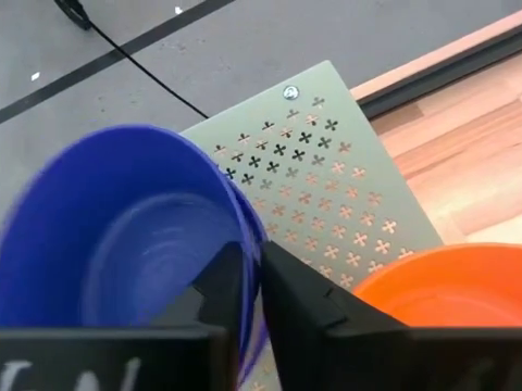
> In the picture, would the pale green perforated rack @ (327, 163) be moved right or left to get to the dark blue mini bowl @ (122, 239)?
left
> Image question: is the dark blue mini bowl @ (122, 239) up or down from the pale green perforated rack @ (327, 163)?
down
